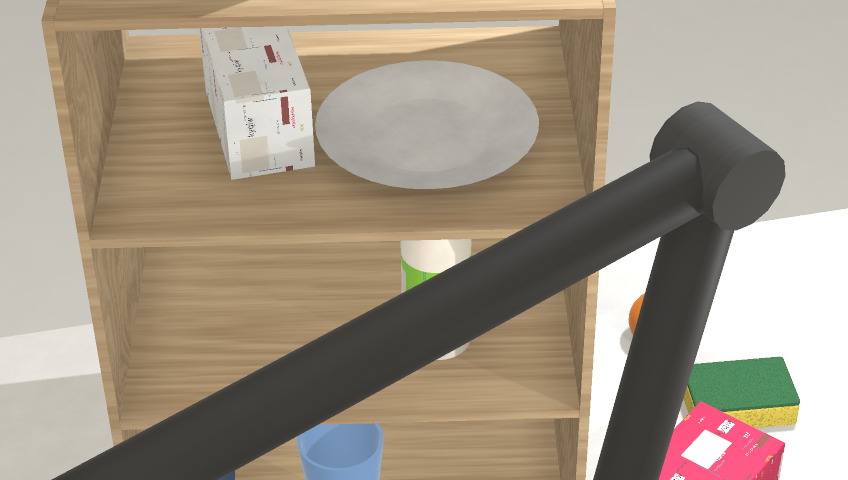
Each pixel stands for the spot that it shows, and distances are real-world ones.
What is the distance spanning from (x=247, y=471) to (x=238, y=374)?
0.675 ft

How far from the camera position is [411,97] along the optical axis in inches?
58.17

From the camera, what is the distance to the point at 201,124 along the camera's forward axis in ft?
4.79

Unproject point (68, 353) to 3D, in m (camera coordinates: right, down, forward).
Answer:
(-0.365, 0.116, 1.829)

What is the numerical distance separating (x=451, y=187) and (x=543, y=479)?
1.305 ft

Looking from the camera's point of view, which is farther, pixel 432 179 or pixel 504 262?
pixel 432 179

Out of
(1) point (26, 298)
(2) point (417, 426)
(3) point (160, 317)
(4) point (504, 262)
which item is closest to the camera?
(4) point (504, 262)

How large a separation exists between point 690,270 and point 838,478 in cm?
64.4

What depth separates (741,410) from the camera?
1713 millimetres

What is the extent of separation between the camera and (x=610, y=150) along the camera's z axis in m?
3.41

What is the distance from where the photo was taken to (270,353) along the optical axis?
1527 millimetres

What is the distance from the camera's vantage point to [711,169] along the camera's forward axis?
1.06 meters

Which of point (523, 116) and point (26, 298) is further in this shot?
point (26, 298)

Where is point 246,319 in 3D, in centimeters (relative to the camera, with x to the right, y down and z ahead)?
(-15.5, 7.0, 156.1)

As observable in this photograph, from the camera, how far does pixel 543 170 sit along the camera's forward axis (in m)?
1.41

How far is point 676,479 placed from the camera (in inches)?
62.72

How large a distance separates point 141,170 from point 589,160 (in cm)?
35.4
